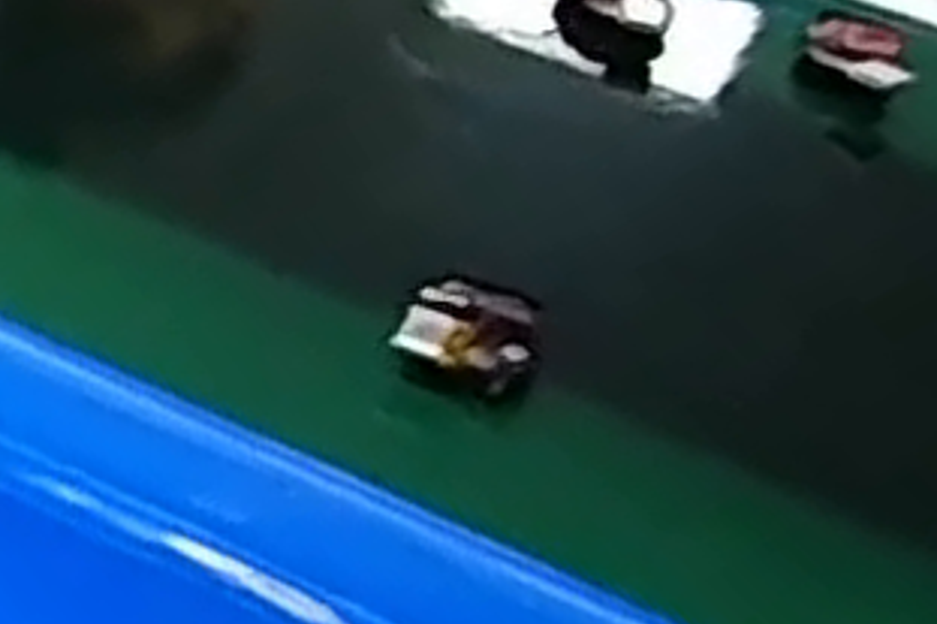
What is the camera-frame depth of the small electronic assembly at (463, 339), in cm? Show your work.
Opposite edges: (401, 313), (539, 361)
True size across the view ≈ 4.2 cm
Size in pixels = √((539 - 401)² + (361 - 313)²) = 146 px
Focal length ≈ 2200 px
Distance from the camera = focal length × true size / size in pixels = 2200 × 4.2 / 146 = 63.3 cm
